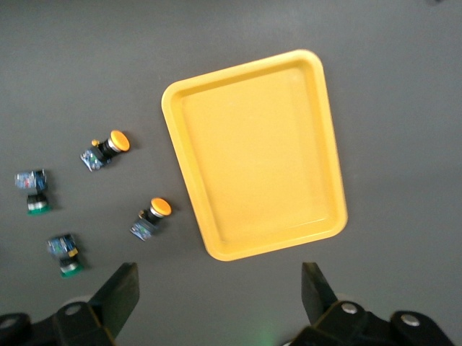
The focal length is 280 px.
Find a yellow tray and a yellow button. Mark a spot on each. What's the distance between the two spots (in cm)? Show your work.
Yellow tray: at (250, 129), depth ≈ 49.2 cm
Yellow button: at (119, 140), depth ≈ 47.4 cm
Gap across the image ≈ 22.5 cm
Depth gap = 49.2 - 47.4 = 1.8 cm
Distance = sqrt(gap across the image^2 + depth gap^2) = sqrt(22.5^2 + 1.8^2) = 22.6 cm
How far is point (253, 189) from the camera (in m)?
0.522
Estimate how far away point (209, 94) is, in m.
0.475
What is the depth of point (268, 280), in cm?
57.5
